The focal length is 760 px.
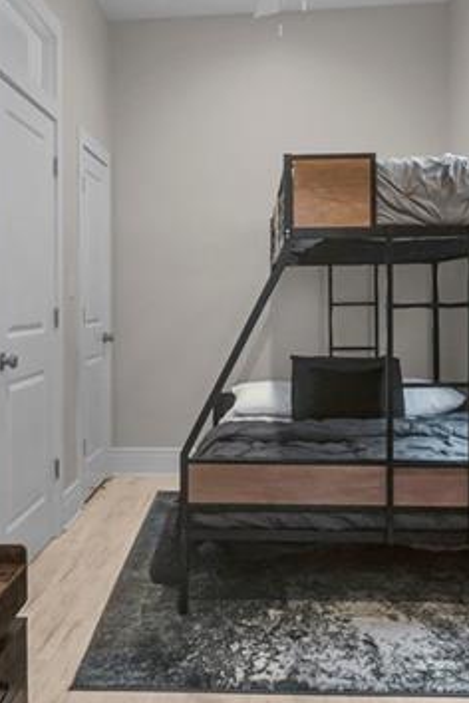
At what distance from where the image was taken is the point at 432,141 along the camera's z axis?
481 centimetres

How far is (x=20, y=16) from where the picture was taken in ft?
10.2

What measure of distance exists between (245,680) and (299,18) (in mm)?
4003

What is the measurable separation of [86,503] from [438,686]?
7.90 ft

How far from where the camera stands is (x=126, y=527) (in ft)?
12.5

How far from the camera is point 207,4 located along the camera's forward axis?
459 cm

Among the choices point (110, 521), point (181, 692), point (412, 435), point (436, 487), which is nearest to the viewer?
point (181, 692)

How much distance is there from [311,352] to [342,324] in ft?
0.88

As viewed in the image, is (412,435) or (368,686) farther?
(412,435)

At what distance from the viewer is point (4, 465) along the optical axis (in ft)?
9.37

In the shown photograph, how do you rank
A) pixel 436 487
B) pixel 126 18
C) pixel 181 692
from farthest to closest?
pixel 126 18 > pixel 436 487 > pixel 181 692

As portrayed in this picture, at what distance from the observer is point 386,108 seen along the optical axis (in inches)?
189

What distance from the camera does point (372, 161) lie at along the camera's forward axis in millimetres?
2535

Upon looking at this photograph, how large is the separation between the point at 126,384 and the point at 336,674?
2941 millimetres

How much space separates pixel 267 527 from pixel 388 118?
10.2ft

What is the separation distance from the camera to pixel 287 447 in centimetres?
314

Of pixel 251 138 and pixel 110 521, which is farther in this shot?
pixel 251 138

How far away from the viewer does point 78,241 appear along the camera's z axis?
3992mm

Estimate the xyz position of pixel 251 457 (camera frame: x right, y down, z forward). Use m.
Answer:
(0.06, 0.38, 2.80)

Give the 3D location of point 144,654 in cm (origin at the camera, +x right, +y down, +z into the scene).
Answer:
(-29, 94, 243)

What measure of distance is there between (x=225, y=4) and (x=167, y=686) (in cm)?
393

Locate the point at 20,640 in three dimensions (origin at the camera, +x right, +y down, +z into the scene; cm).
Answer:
(-53, 70, 189)

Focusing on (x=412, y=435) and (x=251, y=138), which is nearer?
(x=412, y=435)
